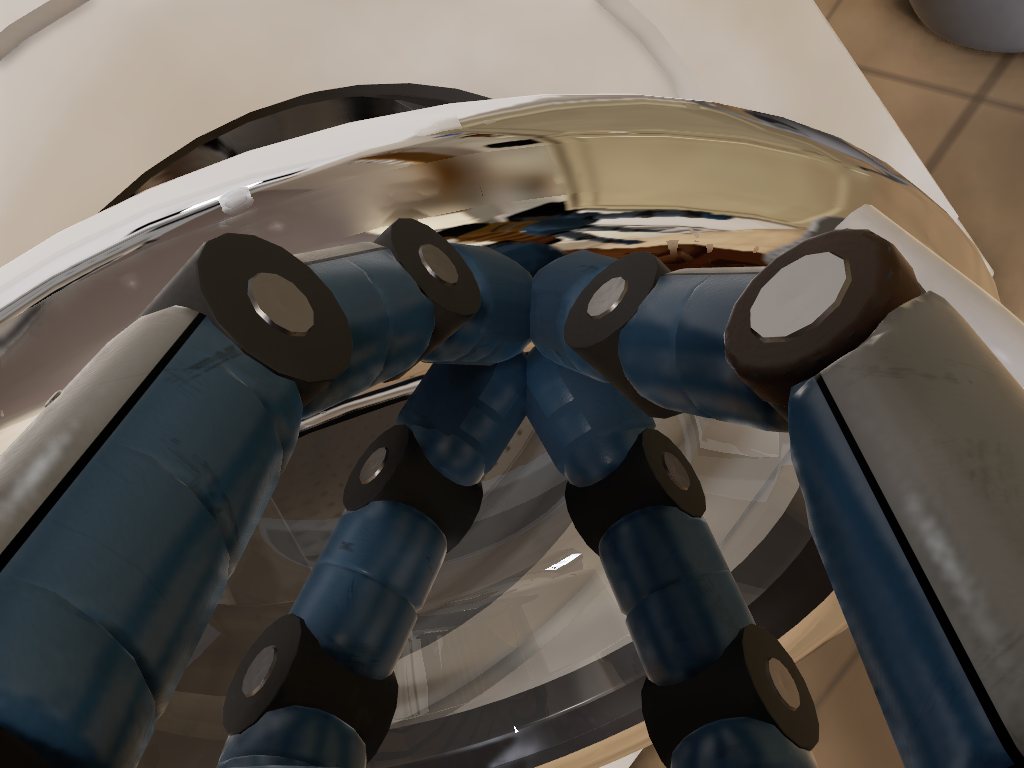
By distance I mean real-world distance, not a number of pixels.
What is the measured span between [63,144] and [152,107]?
3.2 cm

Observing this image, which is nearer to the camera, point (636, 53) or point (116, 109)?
point (116, 109)

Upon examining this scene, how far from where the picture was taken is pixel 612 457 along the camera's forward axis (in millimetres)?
159

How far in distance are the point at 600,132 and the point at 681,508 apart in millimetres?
82

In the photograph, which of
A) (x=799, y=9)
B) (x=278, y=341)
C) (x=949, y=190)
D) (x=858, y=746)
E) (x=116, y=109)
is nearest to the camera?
(x=278, y=341)

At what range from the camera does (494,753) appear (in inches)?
18.40

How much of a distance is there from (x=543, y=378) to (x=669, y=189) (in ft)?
0.173

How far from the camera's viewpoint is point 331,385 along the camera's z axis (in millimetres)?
108

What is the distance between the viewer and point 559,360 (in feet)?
0.506

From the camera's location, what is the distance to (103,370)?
0.263 feet

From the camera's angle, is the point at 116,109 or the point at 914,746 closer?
the point at 914,746

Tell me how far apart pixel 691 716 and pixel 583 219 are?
97 mm

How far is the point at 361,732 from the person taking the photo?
0.141 m

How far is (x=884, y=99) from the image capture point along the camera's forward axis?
2.631 feet

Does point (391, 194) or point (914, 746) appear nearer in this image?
point (914, 746)

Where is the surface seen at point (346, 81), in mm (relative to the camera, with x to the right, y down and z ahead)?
(-65, -118, 333)

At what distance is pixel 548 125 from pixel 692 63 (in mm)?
259

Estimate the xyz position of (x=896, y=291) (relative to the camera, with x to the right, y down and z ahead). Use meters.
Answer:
(0.040, -0.010, 0.088)

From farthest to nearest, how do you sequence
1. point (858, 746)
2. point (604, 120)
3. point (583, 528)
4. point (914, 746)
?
point (858, 746) > point (604, 120) > point (583, 528) > point (914, 746)

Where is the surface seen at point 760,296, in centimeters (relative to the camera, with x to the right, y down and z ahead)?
(3.0, -1.0, 10.1)

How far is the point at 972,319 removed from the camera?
0.600 feet

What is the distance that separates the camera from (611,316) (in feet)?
0.425

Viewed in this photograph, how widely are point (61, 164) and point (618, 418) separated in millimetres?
235
